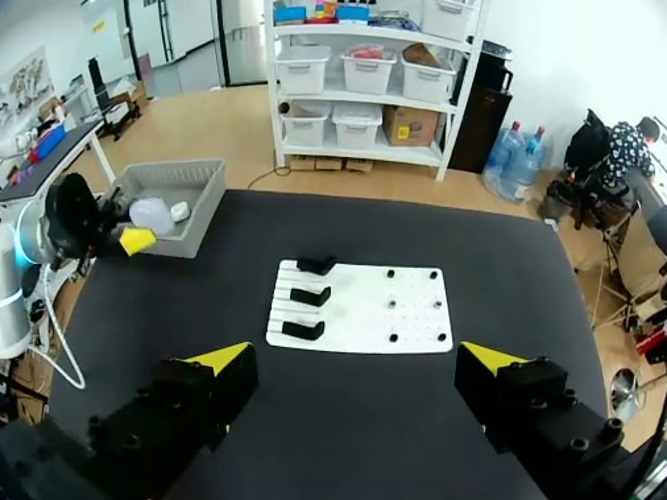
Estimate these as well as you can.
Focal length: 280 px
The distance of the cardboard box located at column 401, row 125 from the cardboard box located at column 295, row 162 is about 30.3 inches.
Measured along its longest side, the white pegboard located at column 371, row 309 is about 11.6 inches.
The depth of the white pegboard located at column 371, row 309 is 17.8 inches.
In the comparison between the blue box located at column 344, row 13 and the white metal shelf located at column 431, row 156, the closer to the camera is the blue box.
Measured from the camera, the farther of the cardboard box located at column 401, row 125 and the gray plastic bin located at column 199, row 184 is the cardboard box.
